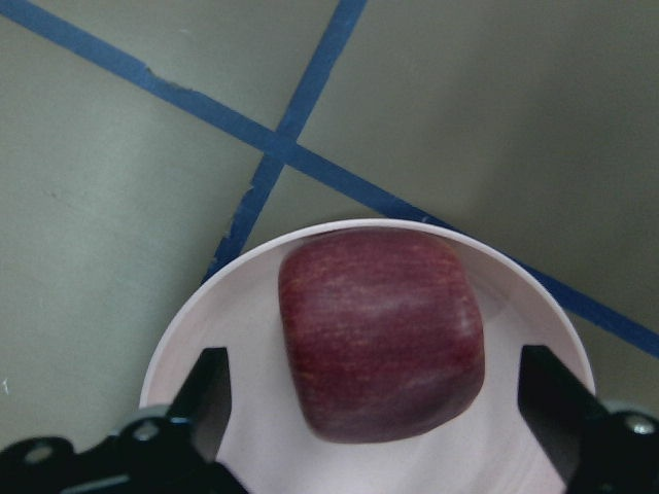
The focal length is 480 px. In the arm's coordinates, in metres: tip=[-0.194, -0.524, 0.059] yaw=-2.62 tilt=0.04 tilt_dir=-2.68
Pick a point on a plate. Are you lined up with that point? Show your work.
Plate: at (484, 452)
Going straight down, the gripper lands at: (372, 362)
Error right in the image ≈ 0.059 m
Error up in the image ≈ -0.076 m
Image right, in the arm's axes = (cos(yaw), sin(yaw)) = (cos(-2.62), sin(-2.62)) = (-0.867, -0.498)
Image up, in the arm's axes = (-sin(yaw), cos(yaw)) = (0.498, -0.867)
Move = error right * image right + error up * image up = 0.059 * (-0.867, -0.498) + (-0.076) * (0.498, -0.867) = (-0.089, 0.037) m
New position = tip + move = (-0.194, -0.524) + (-0.089, 0.037) = (-0.283, -0.487) m
Length of the move = sqrt((-0.089)^2 + 0.037^2) = 0.096 m
Lined up (within 0.02 m)? 0.096 >= 0.02, so no
